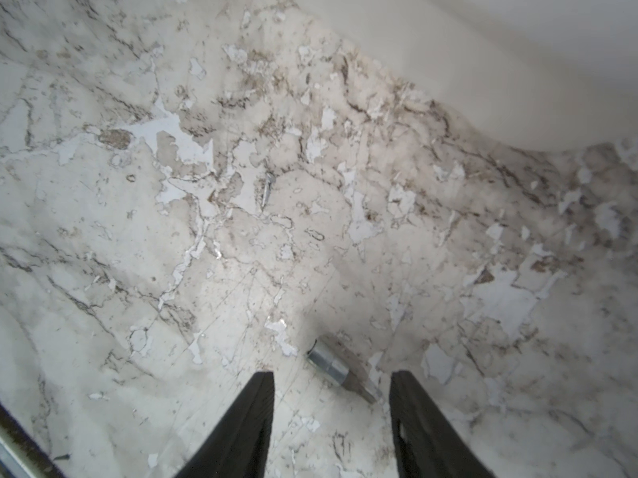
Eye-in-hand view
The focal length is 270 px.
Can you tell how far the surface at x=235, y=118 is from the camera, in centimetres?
~12.1 cm.
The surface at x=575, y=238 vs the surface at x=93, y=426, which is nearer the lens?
The surface at x=575, y=238.
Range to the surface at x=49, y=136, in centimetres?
~13.9 cm.
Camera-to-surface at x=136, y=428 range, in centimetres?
~13.9 cm.
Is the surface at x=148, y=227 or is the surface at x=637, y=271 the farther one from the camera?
The surface at x=148, y=227.
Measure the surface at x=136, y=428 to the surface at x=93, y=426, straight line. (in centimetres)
~2.6 cm.
